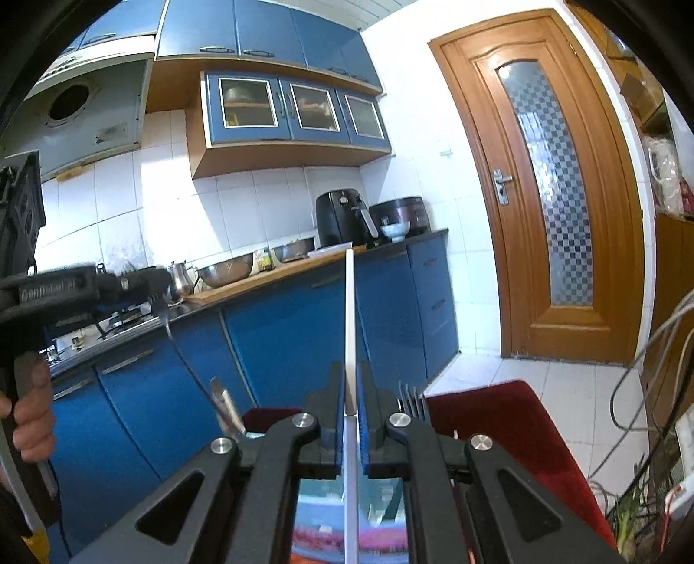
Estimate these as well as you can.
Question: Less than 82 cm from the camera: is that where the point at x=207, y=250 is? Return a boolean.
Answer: False

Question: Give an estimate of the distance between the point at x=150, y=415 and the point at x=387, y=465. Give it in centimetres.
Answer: 70.4 cm.

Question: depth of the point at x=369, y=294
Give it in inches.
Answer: 39.9 in.

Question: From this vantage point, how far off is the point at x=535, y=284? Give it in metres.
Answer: 1.137 m.

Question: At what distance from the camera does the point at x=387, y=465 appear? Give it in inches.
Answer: 2.5 in.

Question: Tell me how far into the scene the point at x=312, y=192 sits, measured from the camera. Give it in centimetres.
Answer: 143.3 cm.

